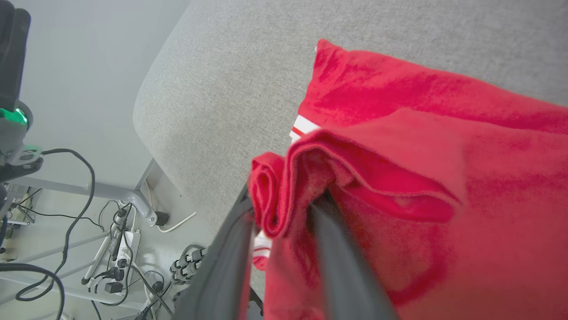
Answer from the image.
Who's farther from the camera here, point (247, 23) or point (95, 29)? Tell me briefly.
Farther: point (95, 29)

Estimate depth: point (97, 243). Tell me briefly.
Its depth is about 39.5 in.

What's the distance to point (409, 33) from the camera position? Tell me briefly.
5.8 in from the camera.

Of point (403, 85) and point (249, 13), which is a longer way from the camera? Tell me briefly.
Point (249, 13).

